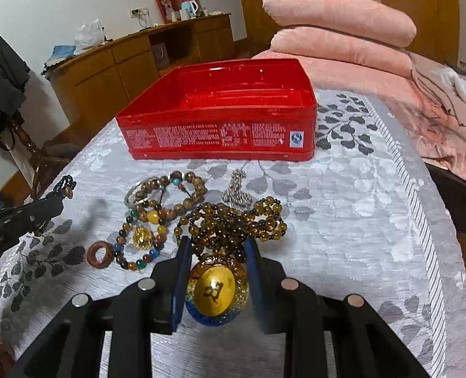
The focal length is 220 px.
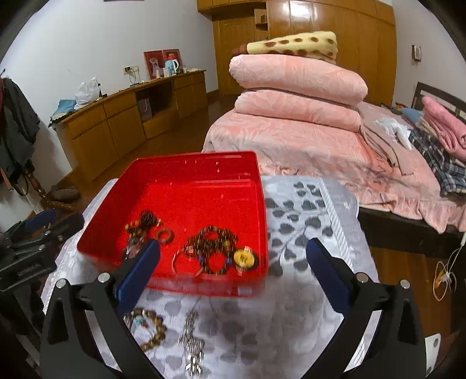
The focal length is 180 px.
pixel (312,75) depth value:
57.5 centimetres.
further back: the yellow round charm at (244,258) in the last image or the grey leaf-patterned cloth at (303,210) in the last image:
The grey leaf-patterned cloth.
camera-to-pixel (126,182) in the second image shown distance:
29.2 centimetres.
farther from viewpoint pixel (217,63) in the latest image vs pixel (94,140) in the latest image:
Pixel (217,63) in the latest image.
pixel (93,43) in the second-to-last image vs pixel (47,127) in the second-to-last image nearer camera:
Pixel (93,43) in the second-to-last image.
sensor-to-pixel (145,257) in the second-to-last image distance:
17.3 centimetres.
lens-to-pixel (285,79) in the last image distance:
62.7 centimetres.
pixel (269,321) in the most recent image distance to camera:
15.8 centimetres.
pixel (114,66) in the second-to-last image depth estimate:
128.4 centimetres.
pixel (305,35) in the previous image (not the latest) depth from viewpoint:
70.4 centimetres.
